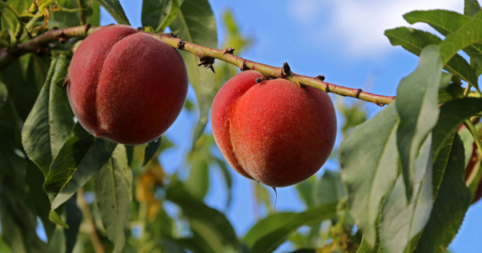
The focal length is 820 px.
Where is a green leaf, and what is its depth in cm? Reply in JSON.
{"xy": [417, 109], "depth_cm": 44.9}
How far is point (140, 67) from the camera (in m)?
0.606
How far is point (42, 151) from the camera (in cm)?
67.0
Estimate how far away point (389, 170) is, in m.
0.466
